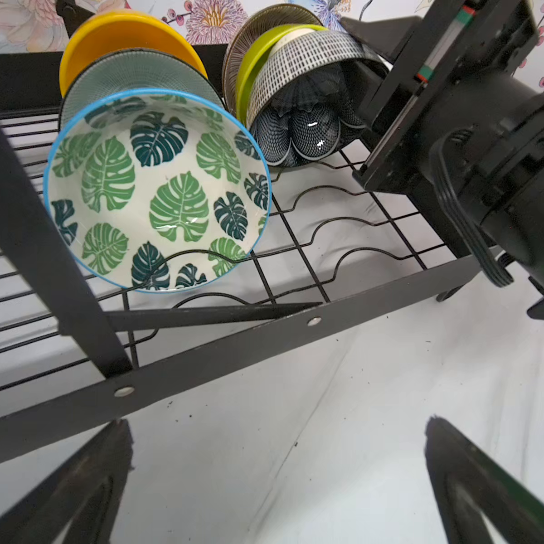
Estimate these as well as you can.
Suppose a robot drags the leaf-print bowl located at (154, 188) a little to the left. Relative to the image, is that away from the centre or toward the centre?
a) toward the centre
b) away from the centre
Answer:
b
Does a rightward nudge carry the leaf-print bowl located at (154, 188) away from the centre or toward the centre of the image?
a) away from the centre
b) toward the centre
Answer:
b
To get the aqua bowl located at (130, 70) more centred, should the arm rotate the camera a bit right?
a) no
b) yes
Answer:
a
